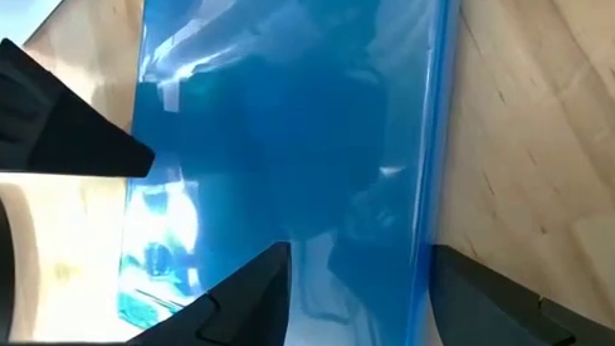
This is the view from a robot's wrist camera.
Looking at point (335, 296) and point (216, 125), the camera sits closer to point (335, 296).
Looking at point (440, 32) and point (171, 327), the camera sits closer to point (171, 327).
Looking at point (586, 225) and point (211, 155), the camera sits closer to point (586, 225).
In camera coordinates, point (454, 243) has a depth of 11.3 cm.
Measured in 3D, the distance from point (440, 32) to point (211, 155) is 10.1 cm.
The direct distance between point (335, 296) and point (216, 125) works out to 8.6 cm.
